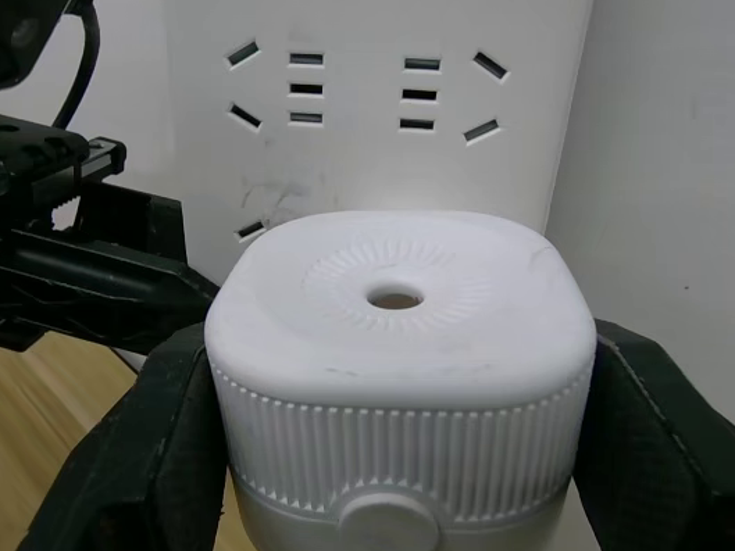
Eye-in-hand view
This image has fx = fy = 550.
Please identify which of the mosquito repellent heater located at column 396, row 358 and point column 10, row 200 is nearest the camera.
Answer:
the mosquito repellent heater located at column 396, row 358
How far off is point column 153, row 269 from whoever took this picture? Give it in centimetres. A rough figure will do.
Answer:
13 cm
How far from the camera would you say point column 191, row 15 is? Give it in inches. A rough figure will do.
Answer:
4 in
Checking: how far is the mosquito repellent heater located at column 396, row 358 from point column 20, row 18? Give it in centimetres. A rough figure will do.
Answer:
13 cm
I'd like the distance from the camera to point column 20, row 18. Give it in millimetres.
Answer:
125 mm
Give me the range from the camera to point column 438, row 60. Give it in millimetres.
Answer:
101 mm
